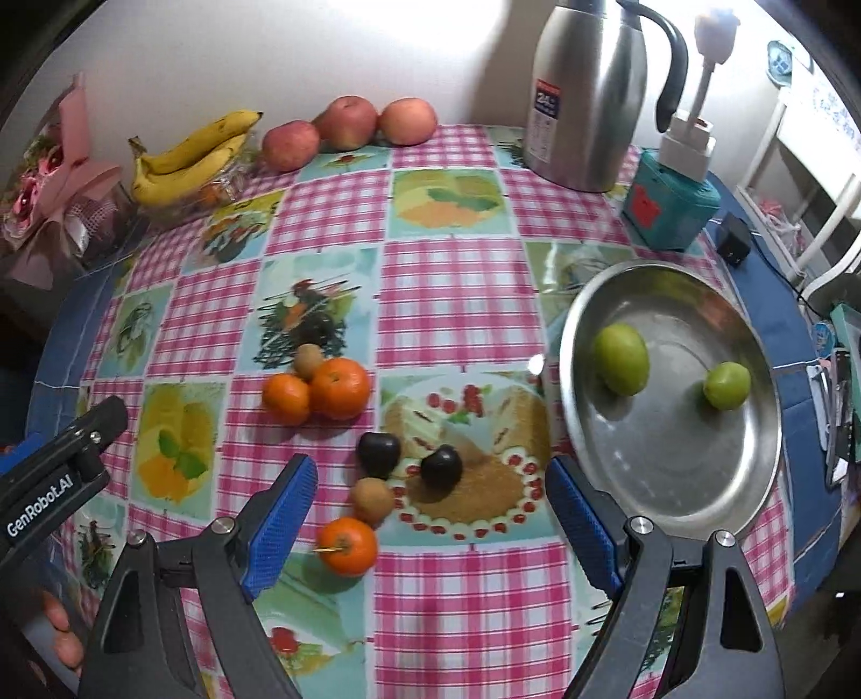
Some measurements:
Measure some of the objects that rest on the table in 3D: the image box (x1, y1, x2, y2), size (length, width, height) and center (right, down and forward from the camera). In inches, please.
1. black round fruit: [420, 445, 463, 491], [1.0, 0.9, 0.8], [0.3, 2.9, 7.4] in
2. black round fruit: [356, 432, 401, 480], [1.0, 1.0, 0.8], [-1.2, 2.6, 7.6] in
3. black round fruit: [294, 311, 336, 347], [1.5, 0.9, 0.7], [-3.5, -0.6, 9.4] in

